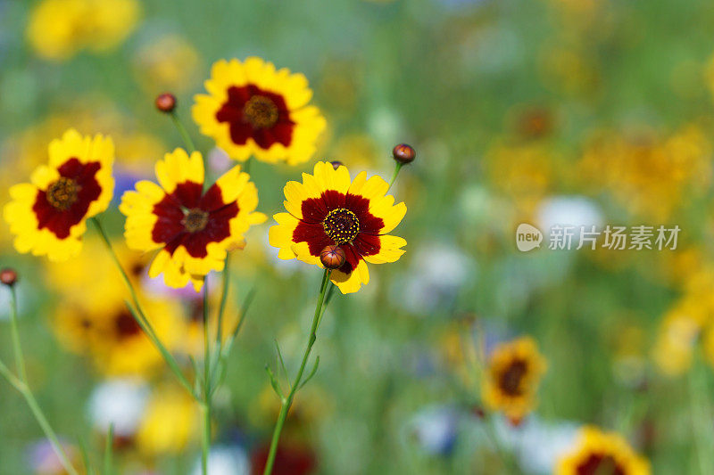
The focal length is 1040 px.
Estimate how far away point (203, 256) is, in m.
0.238
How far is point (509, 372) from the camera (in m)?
0.334
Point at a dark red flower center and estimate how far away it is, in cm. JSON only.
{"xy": [340, 226], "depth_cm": 23.7}
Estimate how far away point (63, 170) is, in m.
0.259
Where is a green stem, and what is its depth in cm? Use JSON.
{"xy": [141, 312], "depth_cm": 24.3}
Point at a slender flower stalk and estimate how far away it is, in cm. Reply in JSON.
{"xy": [297, 380], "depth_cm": 22.4}
